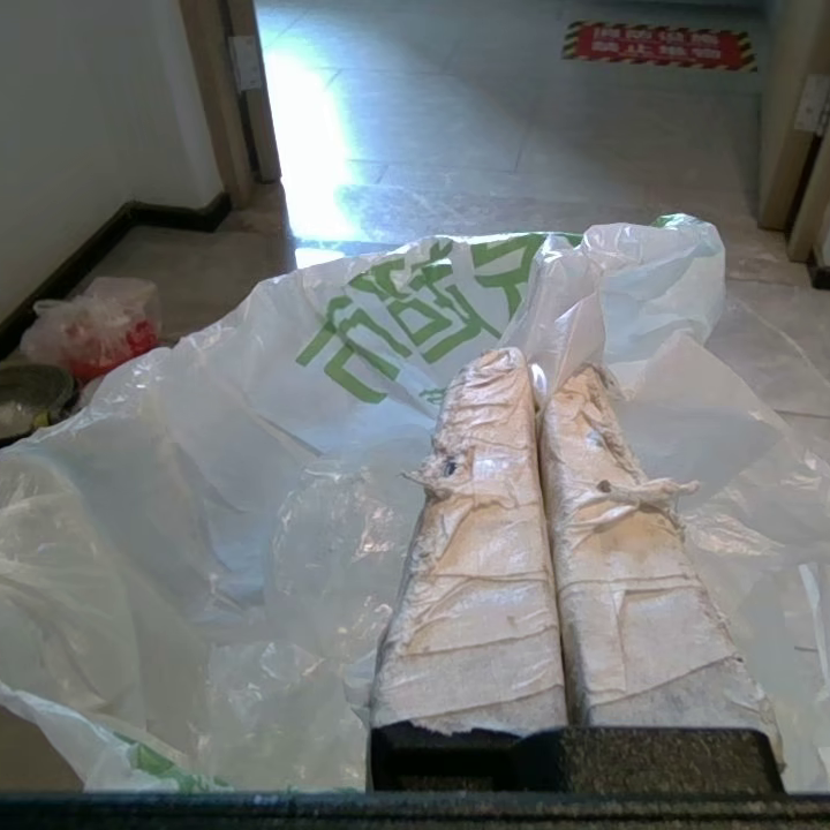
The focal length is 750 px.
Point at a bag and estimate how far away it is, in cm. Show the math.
Pixel: (96, 330)
Edges: (26, 356), (156, 303)
Span in pixels = sqrt((156 - 26)^2 + (356 - 303)^2) = 140 px
Physical span ≈ 20.7 cm
Depth = focal length * physical span / span in pixels = 750 * 20.7 / 140 = 110.9 cm
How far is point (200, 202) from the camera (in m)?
1.509
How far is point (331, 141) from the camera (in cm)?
187.0
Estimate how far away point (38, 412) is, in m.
1.053
